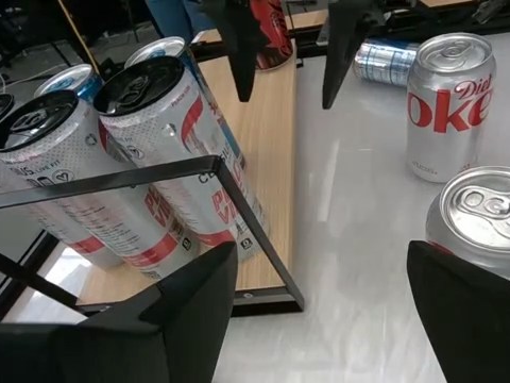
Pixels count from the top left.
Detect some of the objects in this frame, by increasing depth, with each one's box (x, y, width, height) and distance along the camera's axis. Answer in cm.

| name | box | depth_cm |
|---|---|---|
| silver soda can | [95, 56, 173, 204] | 17.5 |
| silver soda can | [407, 33, 89, 149] | 24.9 |
| blue silver can | [34, 64, 69, 39] | 27.8 |

